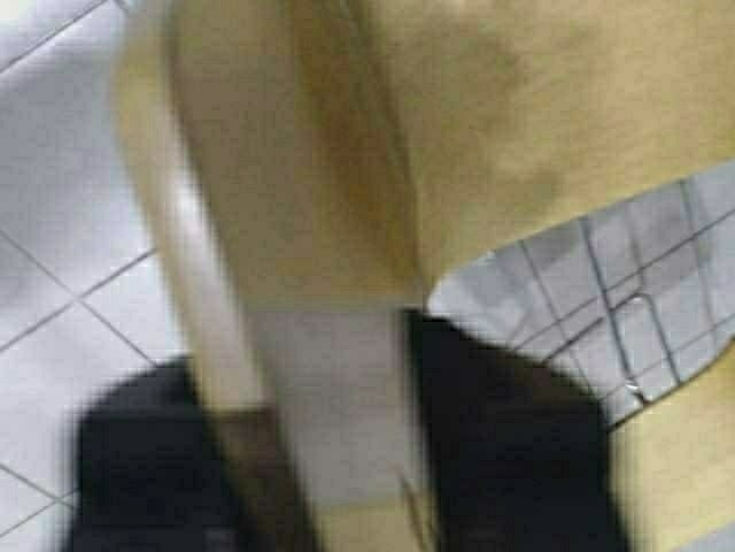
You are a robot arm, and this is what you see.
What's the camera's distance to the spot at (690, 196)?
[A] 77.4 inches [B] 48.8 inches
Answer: [B]
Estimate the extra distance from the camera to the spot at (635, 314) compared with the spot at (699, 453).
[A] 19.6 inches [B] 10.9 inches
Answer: [A]
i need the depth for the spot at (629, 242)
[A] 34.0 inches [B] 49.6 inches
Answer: [B]
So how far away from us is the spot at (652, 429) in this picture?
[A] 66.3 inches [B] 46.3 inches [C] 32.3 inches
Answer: [C]
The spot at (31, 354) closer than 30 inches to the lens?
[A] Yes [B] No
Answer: [B]
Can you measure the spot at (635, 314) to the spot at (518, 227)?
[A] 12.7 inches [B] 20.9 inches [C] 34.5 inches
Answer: [C]
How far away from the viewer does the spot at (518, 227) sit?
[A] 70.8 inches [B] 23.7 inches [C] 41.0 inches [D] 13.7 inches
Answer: [B]
